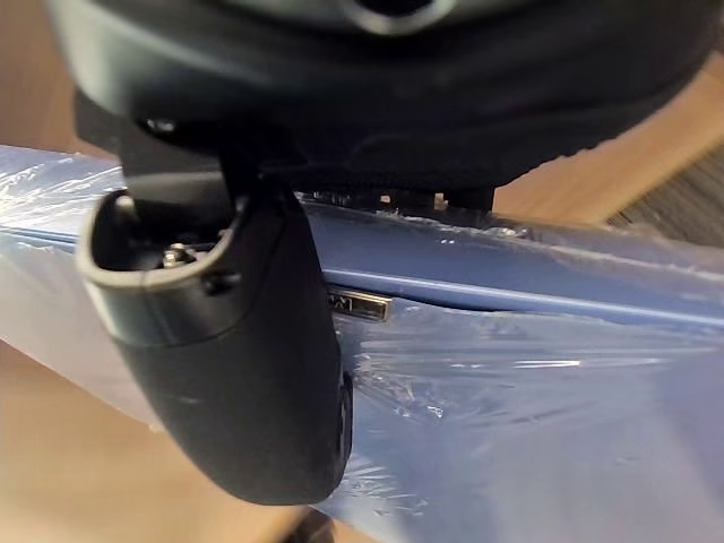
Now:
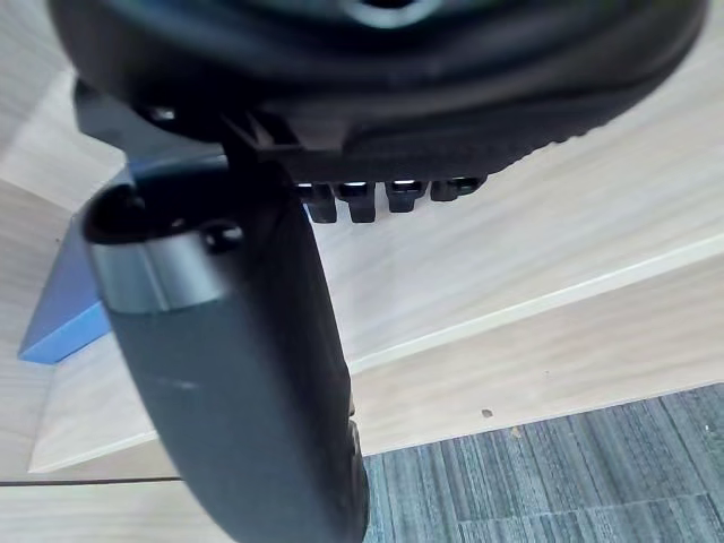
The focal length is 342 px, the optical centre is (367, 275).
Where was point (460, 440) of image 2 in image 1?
hidden
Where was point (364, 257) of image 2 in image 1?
hidden
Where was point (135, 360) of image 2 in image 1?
on the gripper
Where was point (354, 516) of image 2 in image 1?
on the gripper
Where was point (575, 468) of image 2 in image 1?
hidden
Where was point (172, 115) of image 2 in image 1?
on the gripper
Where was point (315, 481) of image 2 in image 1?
on the gripper
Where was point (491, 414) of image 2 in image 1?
hidden
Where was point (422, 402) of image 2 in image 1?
hidden
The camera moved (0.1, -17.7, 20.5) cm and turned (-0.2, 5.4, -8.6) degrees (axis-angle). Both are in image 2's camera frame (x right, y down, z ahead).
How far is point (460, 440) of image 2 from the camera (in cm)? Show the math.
Same point in image 1: hidden, so can't triangulate
Depth ≈ 56.4 cm
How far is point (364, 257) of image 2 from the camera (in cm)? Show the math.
Same point in image 1: hidden, so can't triangulate
Depth ≈ 20.2 cm
